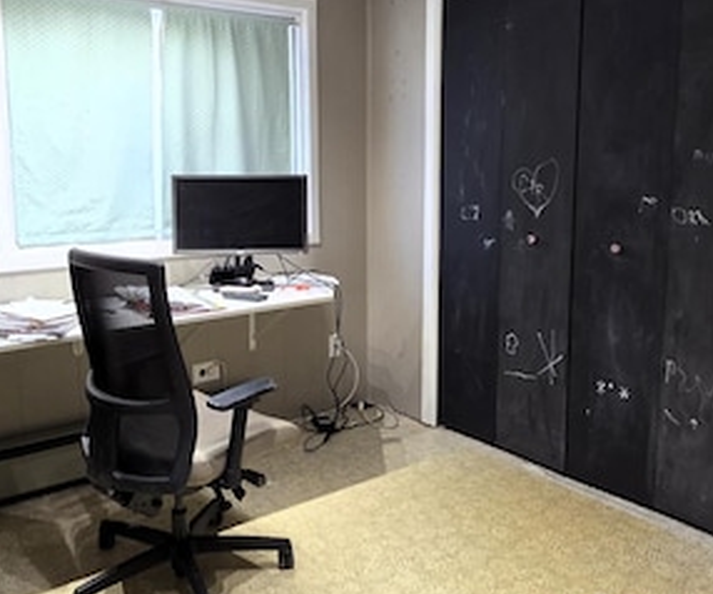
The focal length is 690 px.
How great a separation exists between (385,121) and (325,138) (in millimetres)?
337

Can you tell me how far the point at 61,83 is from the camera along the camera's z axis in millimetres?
2721

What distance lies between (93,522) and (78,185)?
4.54ft

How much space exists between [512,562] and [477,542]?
15 centimetres

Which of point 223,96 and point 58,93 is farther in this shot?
point 223,96

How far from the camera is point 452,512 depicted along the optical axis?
9.45 feet

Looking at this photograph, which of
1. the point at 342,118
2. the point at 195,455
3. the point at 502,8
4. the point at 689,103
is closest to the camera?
the point at 195,455

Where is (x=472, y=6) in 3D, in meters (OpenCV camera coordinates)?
(0.50, -1.33, 3.21)

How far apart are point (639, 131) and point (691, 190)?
291mm

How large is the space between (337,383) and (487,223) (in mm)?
1248

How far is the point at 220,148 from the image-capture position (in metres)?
3.32

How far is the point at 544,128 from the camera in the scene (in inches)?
120

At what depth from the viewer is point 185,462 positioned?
198cm

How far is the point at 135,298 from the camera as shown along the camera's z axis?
1869mm

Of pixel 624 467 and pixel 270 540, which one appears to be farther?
pixel 624 467

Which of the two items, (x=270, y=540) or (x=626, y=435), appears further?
(x=626, y=435)

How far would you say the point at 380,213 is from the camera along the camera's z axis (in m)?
3.83

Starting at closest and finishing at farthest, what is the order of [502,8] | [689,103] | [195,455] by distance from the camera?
[195,455] → [689,103] → [502,8]

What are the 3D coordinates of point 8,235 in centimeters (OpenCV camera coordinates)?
(-141, -25, 261)

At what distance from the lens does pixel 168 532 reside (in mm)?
2396

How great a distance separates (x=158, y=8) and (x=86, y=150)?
74cm

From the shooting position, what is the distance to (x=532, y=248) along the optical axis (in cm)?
318

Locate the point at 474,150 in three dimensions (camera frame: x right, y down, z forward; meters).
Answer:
(0.52, -0.69, 3.31)
